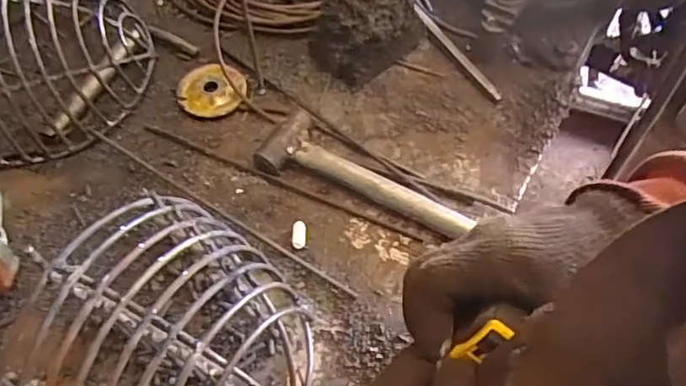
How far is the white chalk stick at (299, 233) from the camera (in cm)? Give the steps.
Opposite edges: (299, 220), (298, 250)
Physical span ≈ 2.8 cm
Span in pixels = √((299 − 298)² + (250 − 220)²) = 30 px
Focal length ≈ 550 px
Depth = focal length × physical span ÷ span in pixels = 550 × 2.8 ÷ 30 = 51.3 cm
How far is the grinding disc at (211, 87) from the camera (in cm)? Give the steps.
Opposite edges: (176, 91), (247, 91)
Physical span ≈ 7.8 cm
Span in pixels = 247 − 176 = 71 px
Depth = focal length × physical span ÷ span in pixels = 550 × 7.8 ÷ 71 = 60.4 cm
